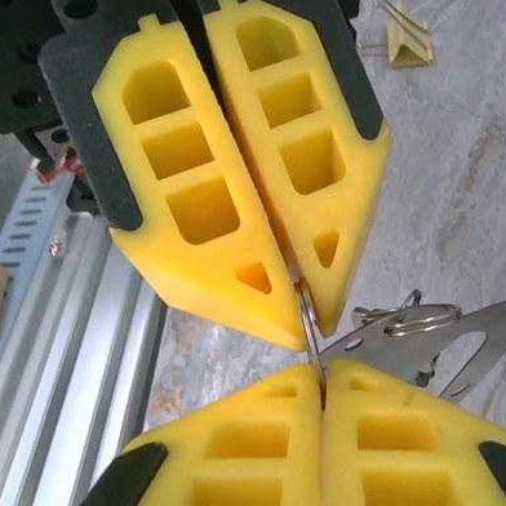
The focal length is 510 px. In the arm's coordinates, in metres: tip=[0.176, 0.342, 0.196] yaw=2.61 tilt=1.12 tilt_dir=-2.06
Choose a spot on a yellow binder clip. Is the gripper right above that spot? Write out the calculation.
Yellow binder clip: at (408, 39)
Where the gripper would land: (322, 387)
Offset right in the picture ~ 0.061 m
Offset up in the picture ~ 0.317 m
Picture right, in the arm's axes = (cos(yaw), sin(yaw)) = (cos(2.61), sin(2.61)) = (-0.862, 0.507)
Picture up, in the arm's axes = (-sin(yaw), cos(yaw)) = (-0.507, -0.862)
Move = offset right * picture right + offset up * picture up = 0.061 * (-0.862, 0.507) + 0.317 * (-0.507, -0.862) = (-0.213, -0.242) m
New position = tip + move = (0.176, 0.342) + (-0.213, -0.242) = (-0.037, 0.100) m
Length of the move = sqrt((-0.213)**2 + (-0.242)**2) = 0.322 m
Lined up (within 0.02 m)? 0.322 >= 0.02, so no
